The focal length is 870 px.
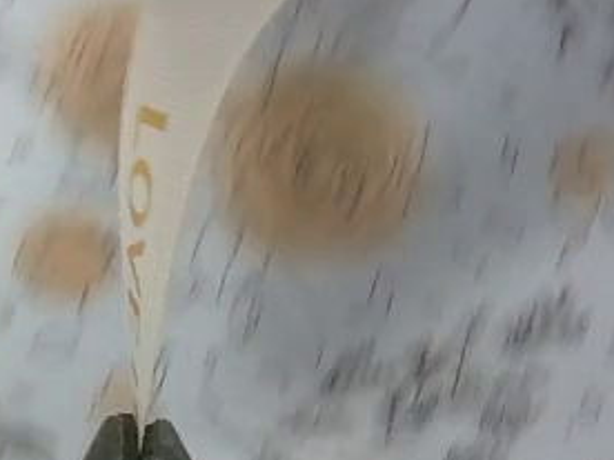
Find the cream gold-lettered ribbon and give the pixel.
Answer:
(187,47)

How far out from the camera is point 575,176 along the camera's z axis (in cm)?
18.5

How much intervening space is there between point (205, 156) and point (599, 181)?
0.078m

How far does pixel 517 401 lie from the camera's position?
0.664 ft

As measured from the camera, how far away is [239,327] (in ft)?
0.616

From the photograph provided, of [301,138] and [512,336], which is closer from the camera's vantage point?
[301,138]

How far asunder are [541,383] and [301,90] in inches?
3.36

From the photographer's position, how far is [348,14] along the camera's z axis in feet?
0.554

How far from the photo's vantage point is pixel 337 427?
0.199 metres

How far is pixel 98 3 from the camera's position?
0.162 meters

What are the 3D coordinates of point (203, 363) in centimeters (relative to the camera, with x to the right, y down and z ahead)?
(-2.3, 2.9, 19.0)

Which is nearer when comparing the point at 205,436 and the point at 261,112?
the point at 261,112

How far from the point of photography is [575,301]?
0.195 meters

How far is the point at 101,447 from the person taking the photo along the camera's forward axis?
0.396ft

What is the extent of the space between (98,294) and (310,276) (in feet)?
0.147

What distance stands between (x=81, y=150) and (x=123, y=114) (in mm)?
12

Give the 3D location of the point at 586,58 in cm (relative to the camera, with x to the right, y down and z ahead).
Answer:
(5.1, -3.1, 17.8)
